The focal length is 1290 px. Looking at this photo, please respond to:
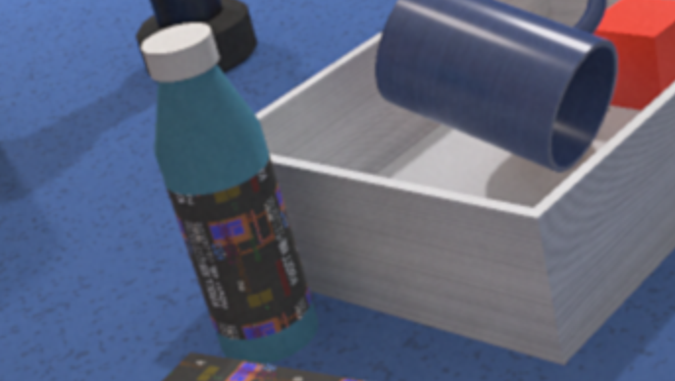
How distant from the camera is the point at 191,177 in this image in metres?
0.560

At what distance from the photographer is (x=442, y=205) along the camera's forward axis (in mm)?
551

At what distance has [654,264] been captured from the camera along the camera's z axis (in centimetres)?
59.7

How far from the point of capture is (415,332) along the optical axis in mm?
598

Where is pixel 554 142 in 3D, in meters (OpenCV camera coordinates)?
(0.111, -0.025, 0.656)

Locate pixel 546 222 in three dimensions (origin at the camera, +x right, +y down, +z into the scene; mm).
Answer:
(85, 13, 522)

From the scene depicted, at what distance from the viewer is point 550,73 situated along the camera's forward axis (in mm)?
600

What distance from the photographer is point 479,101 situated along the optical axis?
2.035 feet

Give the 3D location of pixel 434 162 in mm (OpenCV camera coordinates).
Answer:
(56, -16, 737)

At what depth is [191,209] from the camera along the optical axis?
56.9 cm

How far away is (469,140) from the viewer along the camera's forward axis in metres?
0.750

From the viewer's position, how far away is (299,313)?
0.603m
